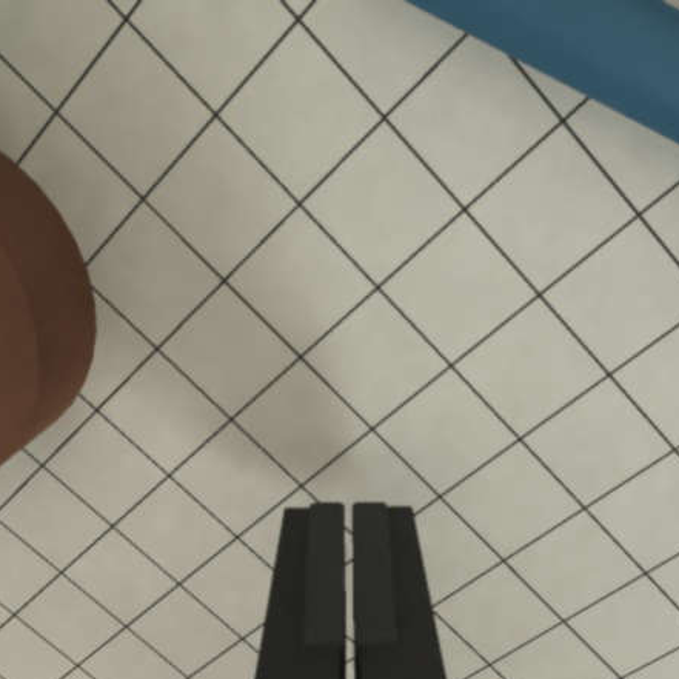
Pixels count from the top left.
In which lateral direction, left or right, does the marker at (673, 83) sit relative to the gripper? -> Right.
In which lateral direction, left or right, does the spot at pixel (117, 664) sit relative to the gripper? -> Left.
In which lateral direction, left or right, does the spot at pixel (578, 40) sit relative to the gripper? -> Right.
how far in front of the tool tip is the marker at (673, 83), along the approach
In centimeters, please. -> 1.7 centimeters.
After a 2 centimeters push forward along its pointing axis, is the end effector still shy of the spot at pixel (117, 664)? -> No.
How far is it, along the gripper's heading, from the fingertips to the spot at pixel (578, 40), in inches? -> 0.8 inches.
